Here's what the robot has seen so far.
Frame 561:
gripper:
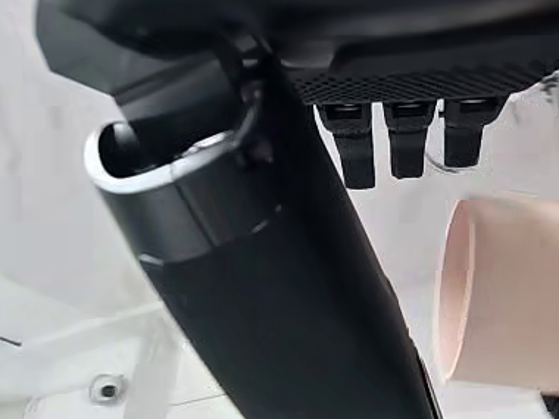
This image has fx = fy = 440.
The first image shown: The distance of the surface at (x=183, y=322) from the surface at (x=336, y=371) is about 2.4 cm.
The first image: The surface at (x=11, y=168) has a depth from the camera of 117.7 cm.
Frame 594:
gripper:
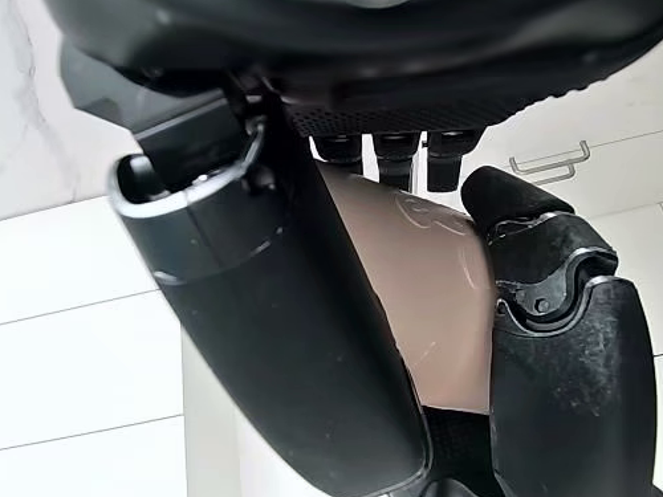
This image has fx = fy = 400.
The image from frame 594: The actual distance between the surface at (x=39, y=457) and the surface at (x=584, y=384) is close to 117.2 cm.
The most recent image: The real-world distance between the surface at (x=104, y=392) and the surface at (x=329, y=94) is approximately 105.4 cm.
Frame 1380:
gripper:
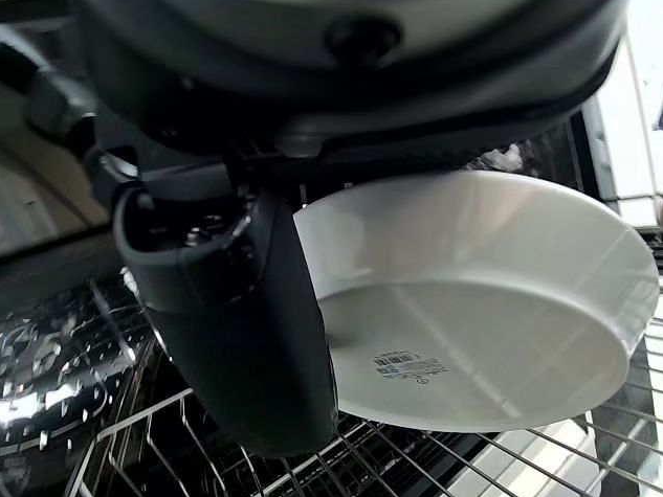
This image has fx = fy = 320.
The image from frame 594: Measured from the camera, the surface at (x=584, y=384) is 10.1 cm away.
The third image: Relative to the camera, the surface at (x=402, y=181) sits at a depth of 9.8 cm.
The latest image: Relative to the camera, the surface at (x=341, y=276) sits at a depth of 10.6 cm.
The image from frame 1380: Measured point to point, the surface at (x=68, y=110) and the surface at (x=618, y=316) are 21.3 cm apart.
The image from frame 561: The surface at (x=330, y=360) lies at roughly 6.8 cm from the camera.
